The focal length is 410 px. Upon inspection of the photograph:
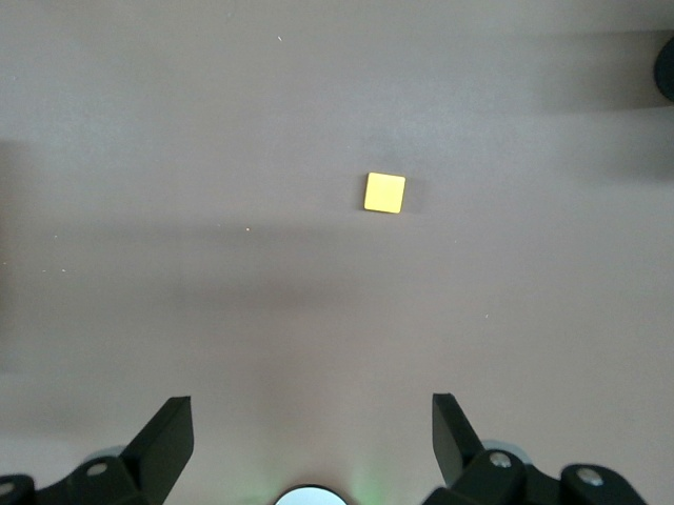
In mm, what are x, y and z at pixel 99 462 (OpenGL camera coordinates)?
(-63, -54, -105)

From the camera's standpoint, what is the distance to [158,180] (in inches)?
24.36

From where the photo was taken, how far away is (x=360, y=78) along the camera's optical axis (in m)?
0.572

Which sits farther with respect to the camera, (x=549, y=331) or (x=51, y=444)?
(x=51, y=444)

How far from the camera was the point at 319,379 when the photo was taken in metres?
0.675

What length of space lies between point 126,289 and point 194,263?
126mm

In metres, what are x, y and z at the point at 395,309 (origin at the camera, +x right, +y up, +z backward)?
(0.088, -0.088, -0.641)

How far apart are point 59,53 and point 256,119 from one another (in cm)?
30.1

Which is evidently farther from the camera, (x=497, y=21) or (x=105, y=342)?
(x=105, y=342)

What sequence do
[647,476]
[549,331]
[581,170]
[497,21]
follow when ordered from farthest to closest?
[647,476]
[549,331]
[581,170]
[497,21]

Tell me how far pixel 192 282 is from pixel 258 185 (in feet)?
0.627

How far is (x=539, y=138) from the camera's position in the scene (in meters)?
0.575

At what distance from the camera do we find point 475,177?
0.591 metres

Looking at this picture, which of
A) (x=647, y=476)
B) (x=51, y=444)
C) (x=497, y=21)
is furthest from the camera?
(x=51, y=444)

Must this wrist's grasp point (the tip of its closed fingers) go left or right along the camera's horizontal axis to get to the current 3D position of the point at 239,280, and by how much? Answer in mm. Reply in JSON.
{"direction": "left", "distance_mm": 147}

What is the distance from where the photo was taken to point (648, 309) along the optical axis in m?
0.618

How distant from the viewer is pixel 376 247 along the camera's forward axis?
24.49 inches

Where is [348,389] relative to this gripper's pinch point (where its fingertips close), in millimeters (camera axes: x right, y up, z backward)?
(25, -166, -512)

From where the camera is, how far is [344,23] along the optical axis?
1.830ft

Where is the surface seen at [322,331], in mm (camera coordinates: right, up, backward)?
(-27, -125, -656)

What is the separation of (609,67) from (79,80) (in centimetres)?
75.1

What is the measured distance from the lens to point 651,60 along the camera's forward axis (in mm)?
545

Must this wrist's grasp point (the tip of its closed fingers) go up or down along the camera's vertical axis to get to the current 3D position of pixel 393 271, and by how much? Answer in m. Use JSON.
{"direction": "up", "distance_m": 0.032}

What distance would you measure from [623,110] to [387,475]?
2.229ft

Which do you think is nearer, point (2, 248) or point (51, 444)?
point (2, 248)

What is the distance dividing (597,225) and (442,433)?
1.914 ft

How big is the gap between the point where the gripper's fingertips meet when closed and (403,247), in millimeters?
474
